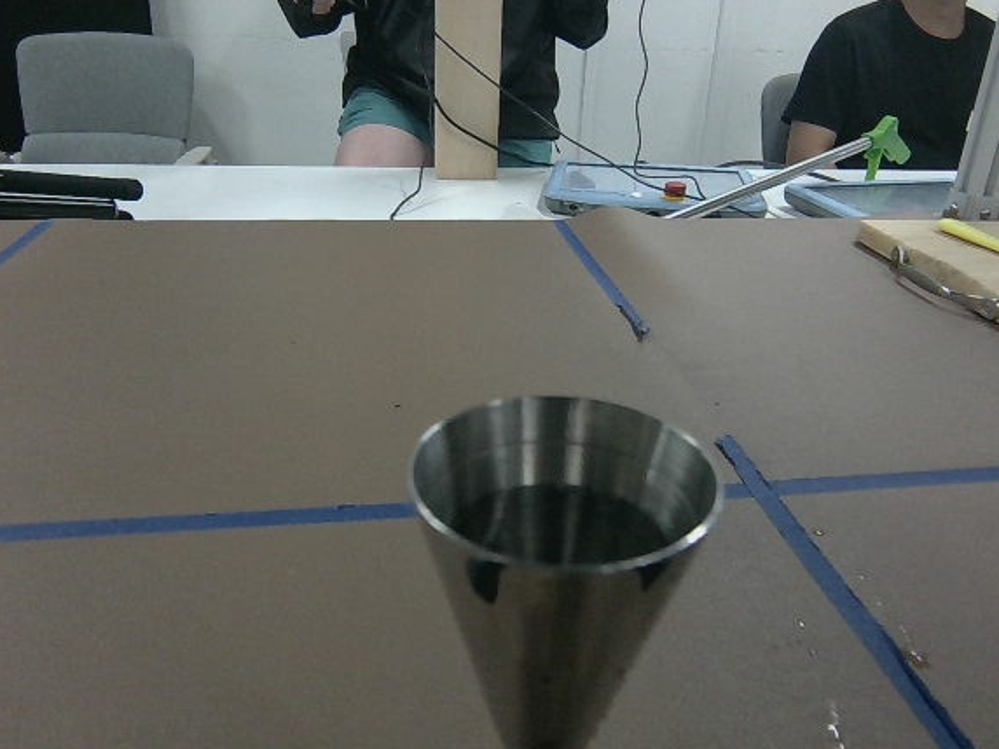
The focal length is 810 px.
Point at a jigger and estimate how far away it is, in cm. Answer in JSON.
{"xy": [568, 508], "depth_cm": 14.3}
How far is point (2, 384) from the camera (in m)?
0.387
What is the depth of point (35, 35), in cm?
203.1
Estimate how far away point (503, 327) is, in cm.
47.4
